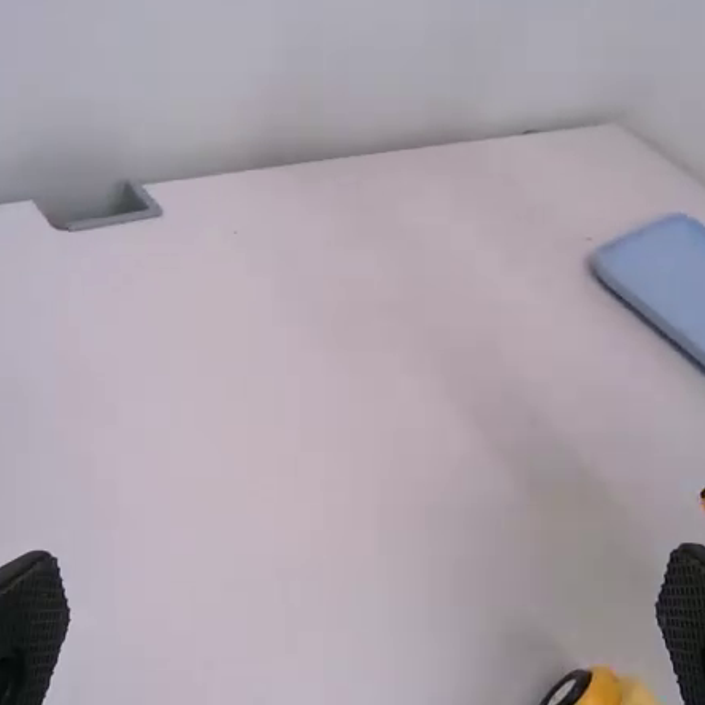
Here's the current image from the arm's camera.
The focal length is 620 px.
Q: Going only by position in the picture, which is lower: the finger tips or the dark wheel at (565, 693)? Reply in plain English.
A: In the picture, the dark wheel at (565, 693) appears lower than the finger tips.
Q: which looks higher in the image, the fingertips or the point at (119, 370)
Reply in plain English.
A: In the image, the point at (119, 370) appears higher than the fingertips.
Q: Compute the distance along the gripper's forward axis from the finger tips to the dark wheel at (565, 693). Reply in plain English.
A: 0.094m along the approach axis.
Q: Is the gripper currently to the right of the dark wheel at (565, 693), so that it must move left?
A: No.
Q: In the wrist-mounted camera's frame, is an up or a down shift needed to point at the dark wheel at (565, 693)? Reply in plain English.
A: Down, as the camera sees it.
